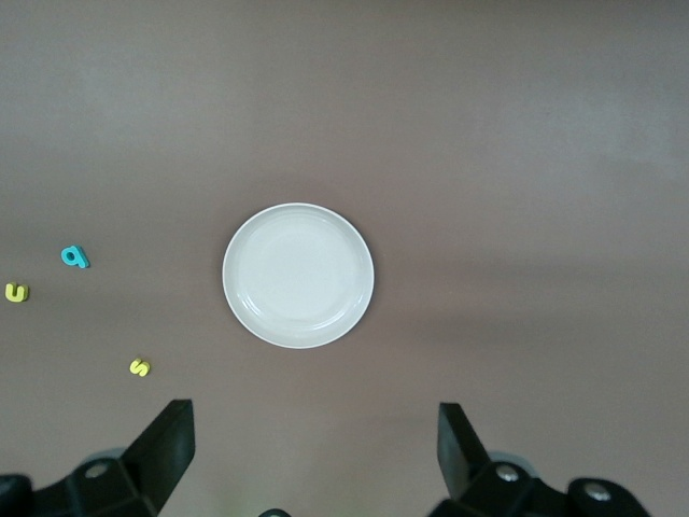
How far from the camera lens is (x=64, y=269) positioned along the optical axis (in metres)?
0.562

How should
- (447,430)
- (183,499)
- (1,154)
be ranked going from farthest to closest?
1. (183,499)
2. (1,154)
3. (447,430)

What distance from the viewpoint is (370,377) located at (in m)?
0.612

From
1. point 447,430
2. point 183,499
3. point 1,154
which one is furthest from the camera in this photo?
point 183,499

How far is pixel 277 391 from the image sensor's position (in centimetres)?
61.3

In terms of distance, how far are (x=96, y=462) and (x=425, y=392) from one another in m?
0.557

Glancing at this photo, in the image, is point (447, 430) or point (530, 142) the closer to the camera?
point (447, 430)

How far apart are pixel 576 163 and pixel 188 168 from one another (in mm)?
510

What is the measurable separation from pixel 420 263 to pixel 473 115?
0.204m

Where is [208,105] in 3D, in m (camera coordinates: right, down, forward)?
(-0.174, -0.195, 0.521)

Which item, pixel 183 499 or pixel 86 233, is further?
pixel 183 499

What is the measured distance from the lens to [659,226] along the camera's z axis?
1.881ft

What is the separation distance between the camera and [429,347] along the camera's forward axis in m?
0.603

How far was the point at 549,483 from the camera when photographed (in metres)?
0.658

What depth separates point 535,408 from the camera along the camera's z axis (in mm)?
630

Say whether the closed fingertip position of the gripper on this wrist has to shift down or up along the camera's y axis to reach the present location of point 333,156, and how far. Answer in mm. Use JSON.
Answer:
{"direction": "up", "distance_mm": 194}

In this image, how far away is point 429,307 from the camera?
0.590 metres

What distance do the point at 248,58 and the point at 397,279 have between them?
0.342 m

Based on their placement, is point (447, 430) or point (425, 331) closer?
point (447, 430)

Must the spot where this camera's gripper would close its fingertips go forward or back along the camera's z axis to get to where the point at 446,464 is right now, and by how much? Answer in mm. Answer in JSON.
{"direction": "back", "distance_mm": 27}

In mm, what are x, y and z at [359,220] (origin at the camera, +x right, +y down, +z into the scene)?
(16, -53, 560)

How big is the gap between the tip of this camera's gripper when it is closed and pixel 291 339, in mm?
423

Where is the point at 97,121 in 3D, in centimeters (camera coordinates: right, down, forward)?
(-31.5, -17.5, 52.1)

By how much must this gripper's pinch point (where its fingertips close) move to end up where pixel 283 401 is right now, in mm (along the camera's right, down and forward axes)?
(-83, 149, 453)

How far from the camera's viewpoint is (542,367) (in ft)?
2.019

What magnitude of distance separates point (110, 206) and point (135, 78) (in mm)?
166

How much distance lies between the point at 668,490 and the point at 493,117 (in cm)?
65.9
